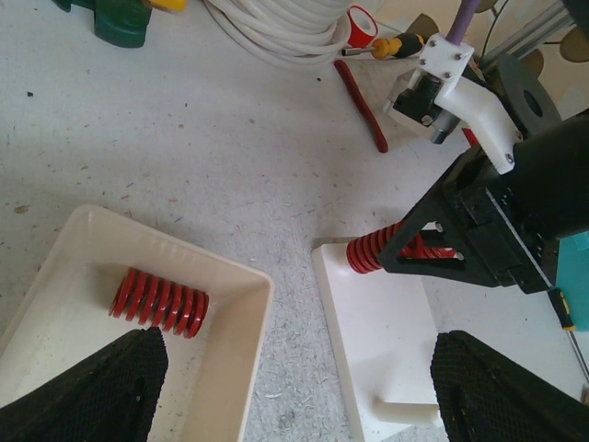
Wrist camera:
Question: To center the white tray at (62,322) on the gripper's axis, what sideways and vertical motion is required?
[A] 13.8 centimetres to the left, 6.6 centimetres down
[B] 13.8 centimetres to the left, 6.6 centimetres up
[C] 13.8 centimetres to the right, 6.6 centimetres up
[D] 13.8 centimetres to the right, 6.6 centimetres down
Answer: A

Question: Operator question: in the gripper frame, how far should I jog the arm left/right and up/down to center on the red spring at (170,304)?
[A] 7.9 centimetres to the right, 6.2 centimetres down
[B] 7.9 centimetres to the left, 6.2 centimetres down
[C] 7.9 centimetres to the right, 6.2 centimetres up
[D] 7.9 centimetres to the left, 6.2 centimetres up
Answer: B

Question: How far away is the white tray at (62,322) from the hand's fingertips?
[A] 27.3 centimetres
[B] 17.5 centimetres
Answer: B

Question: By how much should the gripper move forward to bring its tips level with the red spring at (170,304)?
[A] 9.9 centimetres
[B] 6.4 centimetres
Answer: A

